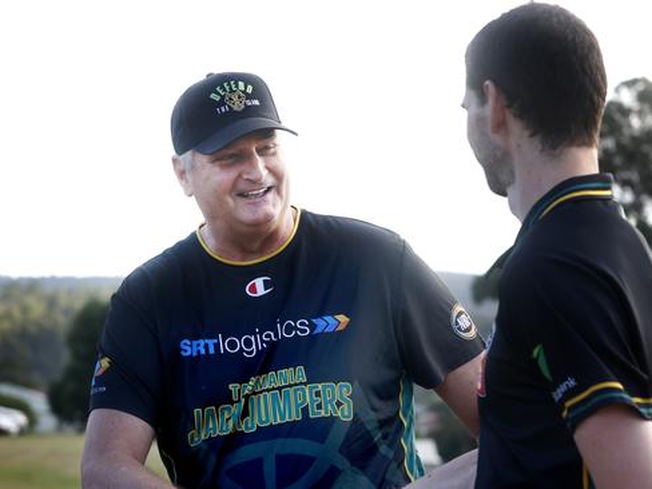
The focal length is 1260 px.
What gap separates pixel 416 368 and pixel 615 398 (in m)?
2.01

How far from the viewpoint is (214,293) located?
4.44m

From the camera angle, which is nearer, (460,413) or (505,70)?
(505,70)

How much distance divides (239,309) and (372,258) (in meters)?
0.50

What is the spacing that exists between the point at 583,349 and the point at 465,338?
79.1 inches

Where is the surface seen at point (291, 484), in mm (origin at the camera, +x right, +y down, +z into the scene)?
(-113, 796, 4202)

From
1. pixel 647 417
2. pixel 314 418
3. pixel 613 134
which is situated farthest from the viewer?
pixel 613 134

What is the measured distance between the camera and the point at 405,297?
4403mm

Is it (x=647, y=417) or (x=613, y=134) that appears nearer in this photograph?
(x=647, y=417)

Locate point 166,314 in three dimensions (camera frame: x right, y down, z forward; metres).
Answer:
(-0.55, 0.24, 4.40)

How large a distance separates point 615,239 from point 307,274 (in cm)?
202

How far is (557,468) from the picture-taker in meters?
2.58

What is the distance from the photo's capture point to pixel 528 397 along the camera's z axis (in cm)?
261

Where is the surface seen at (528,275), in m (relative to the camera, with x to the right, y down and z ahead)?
(0.40, 0.06, 2.50)

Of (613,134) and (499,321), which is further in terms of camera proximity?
(613,134)

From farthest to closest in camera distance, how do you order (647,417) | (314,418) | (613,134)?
1. (613,134)
2. (314,418)
3. (647,417)

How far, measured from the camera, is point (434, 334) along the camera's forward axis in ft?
14.4

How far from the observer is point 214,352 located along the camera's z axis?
4324 millimetres

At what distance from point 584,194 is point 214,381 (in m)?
2.00

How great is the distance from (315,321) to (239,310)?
0.87 feet

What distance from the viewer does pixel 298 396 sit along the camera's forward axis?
4259 millimetres

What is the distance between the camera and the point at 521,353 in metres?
2.58

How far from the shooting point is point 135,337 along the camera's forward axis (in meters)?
4.39
